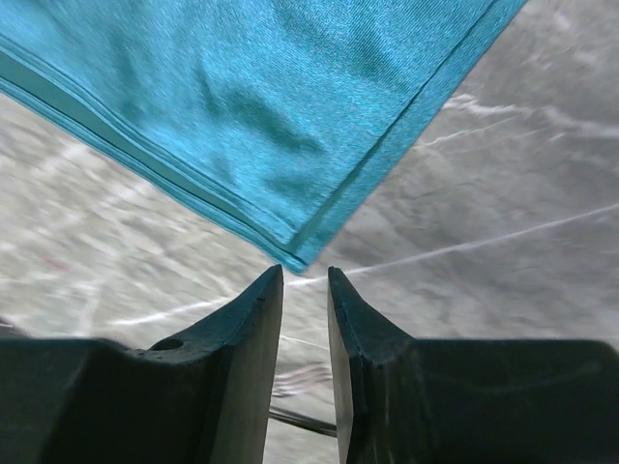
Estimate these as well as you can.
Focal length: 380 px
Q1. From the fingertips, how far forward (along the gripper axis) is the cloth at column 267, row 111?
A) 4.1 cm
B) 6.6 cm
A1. A

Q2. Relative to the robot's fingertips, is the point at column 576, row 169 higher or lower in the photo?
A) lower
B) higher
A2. B

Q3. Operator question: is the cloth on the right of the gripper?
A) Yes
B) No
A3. B

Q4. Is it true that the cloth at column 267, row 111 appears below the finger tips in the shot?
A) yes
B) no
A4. B

